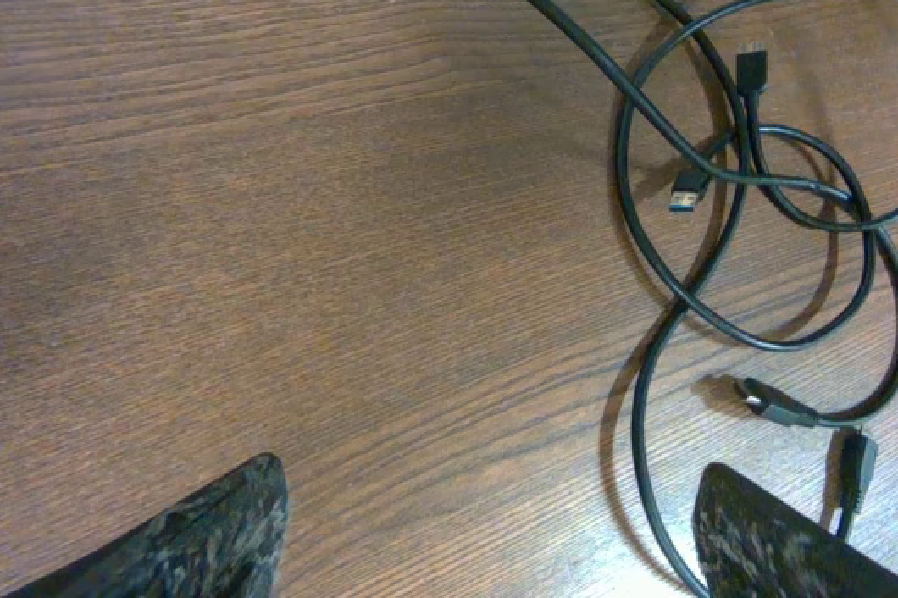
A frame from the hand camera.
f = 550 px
Estimate how much forward motion is left before the fingertips draw even with the smaller plug near [775, 405]. [mm] Answer: 147
Say whether the arm needs to shift left or right to align with the smaller plug near [775, 405]. Answer: right
